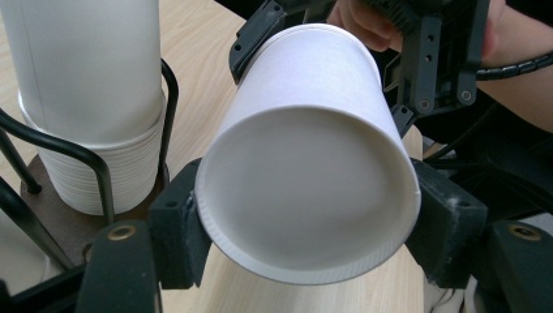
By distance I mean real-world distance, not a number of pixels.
Question: distance the spot at (217, 253) and the spot at (419, 38)
A rough figure will do.
Answer: 226 millimeters

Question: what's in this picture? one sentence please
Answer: a white paper cup is held between black gripper jaws above a light wood surface, with more white cups stacked in a black wire holder on the left.

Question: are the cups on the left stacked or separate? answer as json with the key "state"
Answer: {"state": "stacked"}

Question: How far from the spot at (168, 124) is the cup at (313, 196)? A rough figure will do.
Answer: 167 millimeters

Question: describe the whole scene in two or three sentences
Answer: a white paper cup fills the middle of the view, gripped by black jaws on both sides, with another black gripper-like device behind it. to the left, white paper cups are stacked in a black wire holder on a light wood-grain surface. part of a person's hand and arm shows at the upper right.

